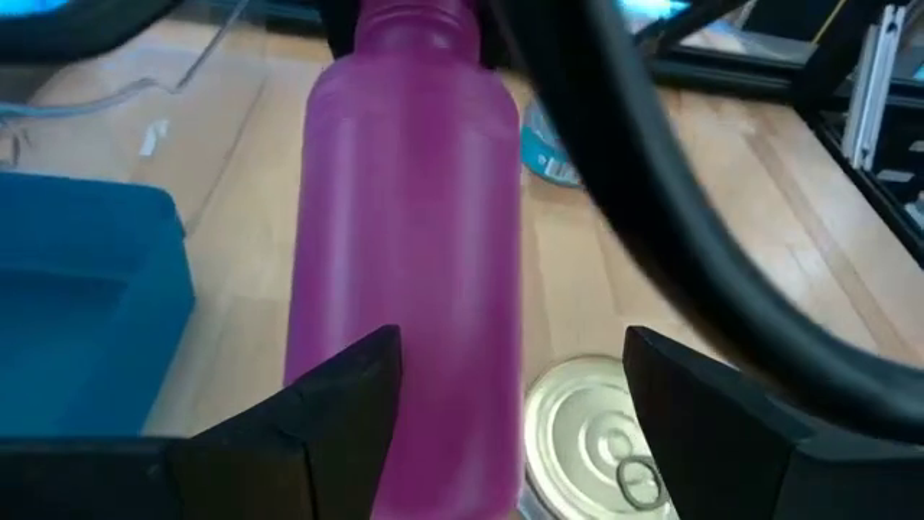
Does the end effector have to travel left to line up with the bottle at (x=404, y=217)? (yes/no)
yes

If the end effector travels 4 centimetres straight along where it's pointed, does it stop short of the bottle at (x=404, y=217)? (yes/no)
no

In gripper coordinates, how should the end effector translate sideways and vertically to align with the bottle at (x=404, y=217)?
2.6 centimetres to the left and 2.5 centimetres up

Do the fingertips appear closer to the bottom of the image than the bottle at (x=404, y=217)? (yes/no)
yes

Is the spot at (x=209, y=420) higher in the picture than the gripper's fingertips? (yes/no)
no

